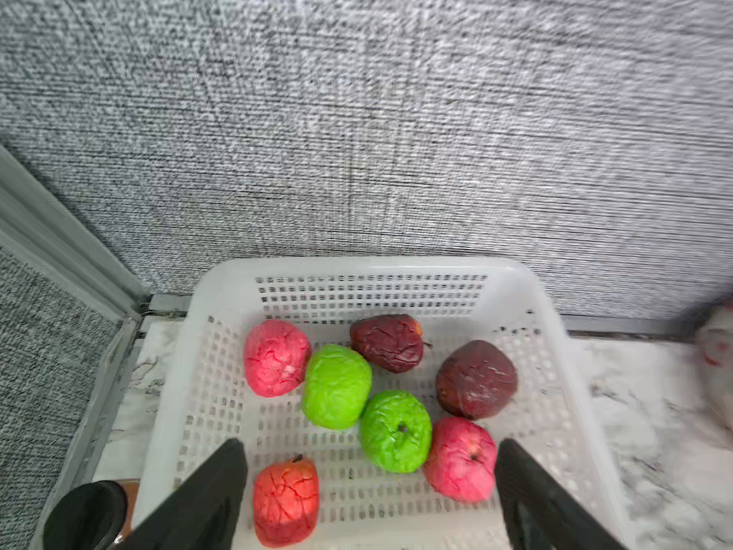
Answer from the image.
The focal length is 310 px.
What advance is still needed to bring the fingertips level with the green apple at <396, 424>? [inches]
5.1
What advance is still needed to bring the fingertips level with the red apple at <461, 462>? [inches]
4.2
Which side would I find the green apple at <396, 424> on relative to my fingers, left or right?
right
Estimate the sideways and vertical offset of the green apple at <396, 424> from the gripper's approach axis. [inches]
right by 1.1 and down by 5.8
